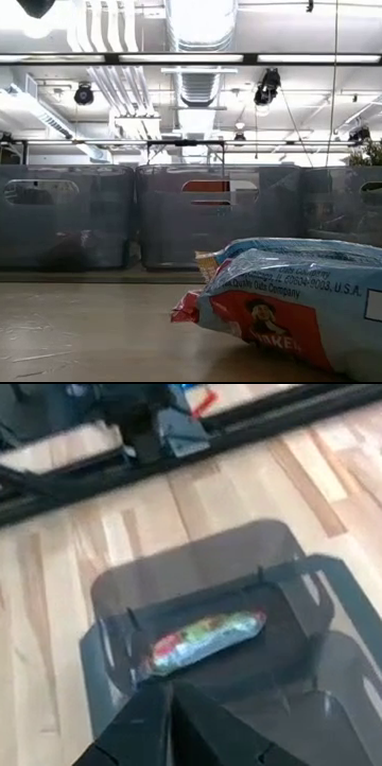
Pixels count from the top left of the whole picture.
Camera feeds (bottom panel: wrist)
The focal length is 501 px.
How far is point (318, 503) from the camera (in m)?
0.581
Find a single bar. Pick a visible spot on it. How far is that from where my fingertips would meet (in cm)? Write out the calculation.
Where the fingertips would meet: pixel (176, 707), depth: about 10.9 cm
Single bar: pixel (201, 638), depth: about 47.7 cm
Forward = object depth - fingertip depth = 47.7 - 10.9 = 36.8 cm
Right of the fingertips: about 5.9 cm
Down from the fingertips: about -0.3 cm
Total distance = sqrt(forward^2 + right^2 + down^2) = sqrt(36.8^2 + 5.9^2 + (-0.3)^2) = 37.3 cm
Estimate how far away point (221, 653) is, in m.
0.488
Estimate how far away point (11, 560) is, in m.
0.662
